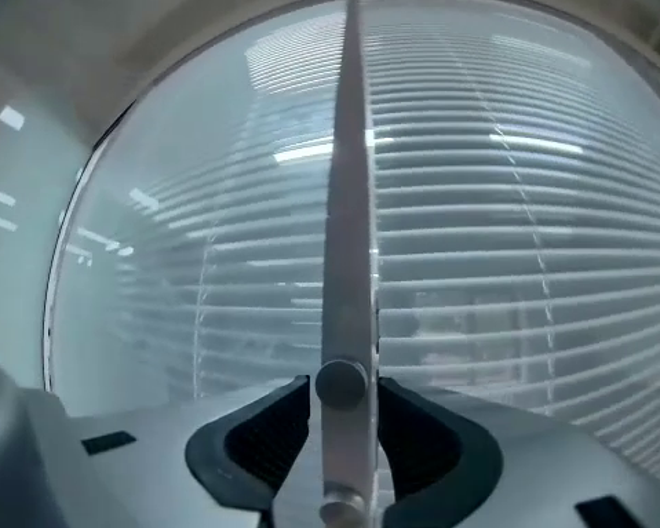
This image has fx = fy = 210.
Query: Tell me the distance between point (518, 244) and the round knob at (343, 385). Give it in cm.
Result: 15.8
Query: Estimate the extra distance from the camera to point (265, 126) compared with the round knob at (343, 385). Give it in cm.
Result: 14.9
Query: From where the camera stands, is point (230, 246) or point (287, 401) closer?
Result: point (287, 401)
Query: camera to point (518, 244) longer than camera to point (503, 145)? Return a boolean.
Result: False
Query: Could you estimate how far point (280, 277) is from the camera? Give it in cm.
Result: 18.1
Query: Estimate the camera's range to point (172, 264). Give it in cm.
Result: 23.7
